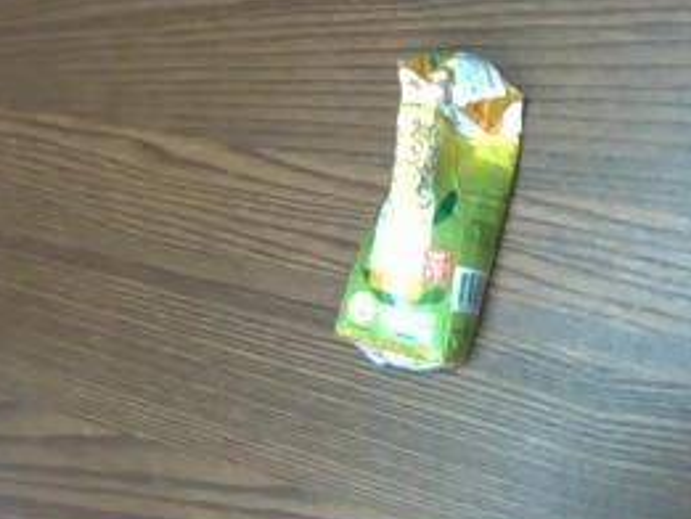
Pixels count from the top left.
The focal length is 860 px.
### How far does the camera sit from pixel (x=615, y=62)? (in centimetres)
39.1 cm

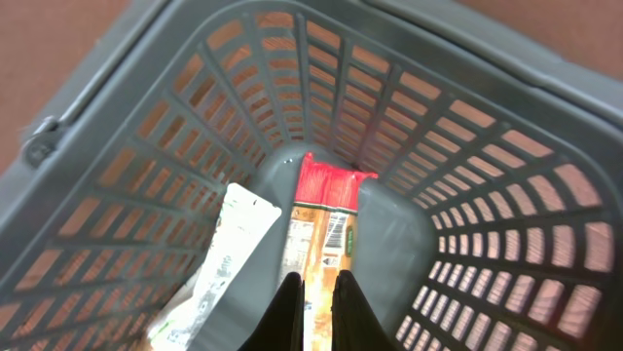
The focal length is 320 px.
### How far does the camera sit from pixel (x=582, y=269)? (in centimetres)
17.3 cm

